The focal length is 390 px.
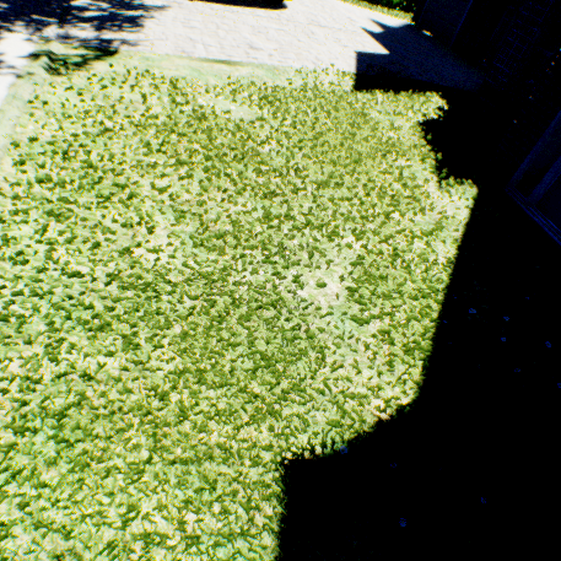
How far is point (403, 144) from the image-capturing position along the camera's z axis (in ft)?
30.0

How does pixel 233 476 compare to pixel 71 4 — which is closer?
pixel 233 476

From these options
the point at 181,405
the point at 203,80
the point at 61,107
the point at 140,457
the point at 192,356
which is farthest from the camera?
the point at 203,80

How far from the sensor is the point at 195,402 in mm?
4062

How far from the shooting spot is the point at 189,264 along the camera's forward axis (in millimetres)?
5420

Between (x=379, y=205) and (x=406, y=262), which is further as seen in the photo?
(x=379, y=205)

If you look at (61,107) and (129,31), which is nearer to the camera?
(61,107)

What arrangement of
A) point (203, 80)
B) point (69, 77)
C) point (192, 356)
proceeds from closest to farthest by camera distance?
point (192, 356) → point (69, 77) → point (203, 80)

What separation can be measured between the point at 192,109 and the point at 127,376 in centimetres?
621

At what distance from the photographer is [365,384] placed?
14.5ft

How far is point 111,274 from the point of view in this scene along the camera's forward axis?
16.6 ft

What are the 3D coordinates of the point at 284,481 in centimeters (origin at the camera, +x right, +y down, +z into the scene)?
(5, 187, 359)

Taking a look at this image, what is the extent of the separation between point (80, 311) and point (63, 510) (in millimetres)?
2148

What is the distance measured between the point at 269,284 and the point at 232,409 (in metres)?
1.89

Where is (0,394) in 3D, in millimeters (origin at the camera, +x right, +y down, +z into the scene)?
(-2603, 1076, 3807)

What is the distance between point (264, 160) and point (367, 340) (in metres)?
4.26

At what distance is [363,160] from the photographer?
827 centimetres

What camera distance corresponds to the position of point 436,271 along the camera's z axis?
5.85m

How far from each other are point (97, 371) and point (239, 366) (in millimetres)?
1453

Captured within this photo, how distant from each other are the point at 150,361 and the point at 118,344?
0.42 meters

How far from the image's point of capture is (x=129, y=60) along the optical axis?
32.9ft

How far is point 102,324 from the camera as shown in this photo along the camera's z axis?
4501 millimetres

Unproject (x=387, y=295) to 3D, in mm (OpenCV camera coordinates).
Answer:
(1485, 209, 5317)
